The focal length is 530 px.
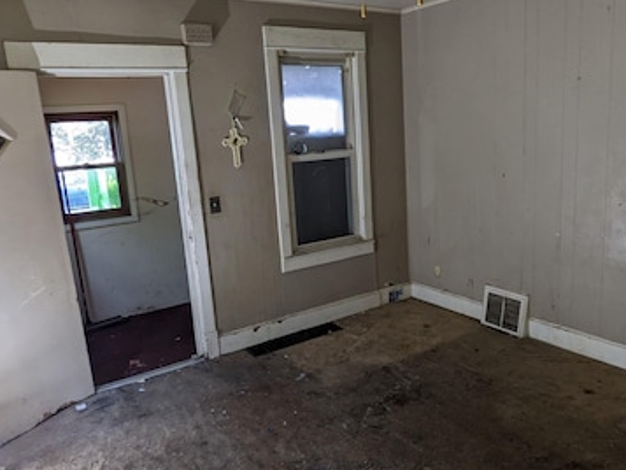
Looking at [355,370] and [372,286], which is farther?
[372,286]

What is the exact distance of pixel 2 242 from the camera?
3.01m

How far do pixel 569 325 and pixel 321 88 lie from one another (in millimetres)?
2623

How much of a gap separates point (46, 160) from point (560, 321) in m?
3.52

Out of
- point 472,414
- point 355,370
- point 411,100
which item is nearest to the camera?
point 472,414

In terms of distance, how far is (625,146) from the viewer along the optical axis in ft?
10.3

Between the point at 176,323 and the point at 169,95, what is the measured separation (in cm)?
213

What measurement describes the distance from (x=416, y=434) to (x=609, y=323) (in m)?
1.58

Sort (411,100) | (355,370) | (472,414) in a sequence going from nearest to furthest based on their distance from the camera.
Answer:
(472,414), (355,370), (411,100)

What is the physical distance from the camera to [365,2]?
409cm

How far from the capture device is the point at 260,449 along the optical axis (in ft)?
9.33

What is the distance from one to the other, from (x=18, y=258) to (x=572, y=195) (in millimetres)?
3449

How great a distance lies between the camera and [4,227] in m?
3.01

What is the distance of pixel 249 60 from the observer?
12.7 feet

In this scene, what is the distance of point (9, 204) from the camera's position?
119 inches

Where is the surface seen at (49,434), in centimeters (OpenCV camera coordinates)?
(-152, 116, 316)

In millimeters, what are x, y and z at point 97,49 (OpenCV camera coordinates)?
(-1308, -1130, 3310)

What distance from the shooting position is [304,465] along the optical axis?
2.67 meters

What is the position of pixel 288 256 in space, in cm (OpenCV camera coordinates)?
(-18, 18, 424)

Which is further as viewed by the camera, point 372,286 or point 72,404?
point 372,286

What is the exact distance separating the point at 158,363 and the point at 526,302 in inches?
110

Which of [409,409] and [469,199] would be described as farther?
[469,199]

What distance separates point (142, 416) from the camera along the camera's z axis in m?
3.27
